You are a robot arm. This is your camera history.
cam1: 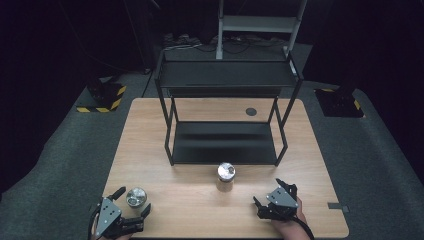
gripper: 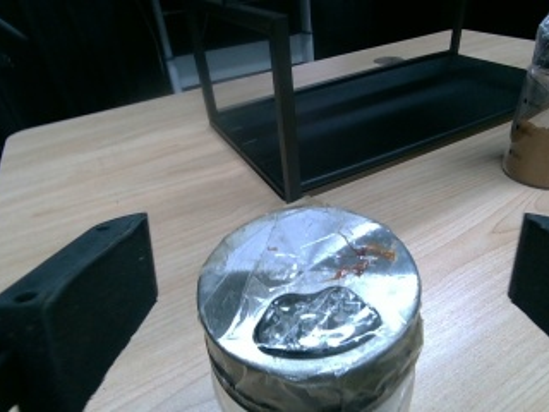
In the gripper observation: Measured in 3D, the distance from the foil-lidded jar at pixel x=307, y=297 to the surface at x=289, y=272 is 1 cm.
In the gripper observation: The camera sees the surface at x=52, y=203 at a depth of 30 cm.
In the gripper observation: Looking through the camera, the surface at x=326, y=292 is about 8 cm away.
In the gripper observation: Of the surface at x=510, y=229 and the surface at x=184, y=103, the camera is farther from the surface at x=184, y=103.
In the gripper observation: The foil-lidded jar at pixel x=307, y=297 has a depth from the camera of 8 cm.
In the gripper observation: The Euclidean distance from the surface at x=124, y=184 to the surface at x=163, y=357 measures 18 cm.
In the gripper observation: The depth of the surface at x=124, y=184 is 31 cm.
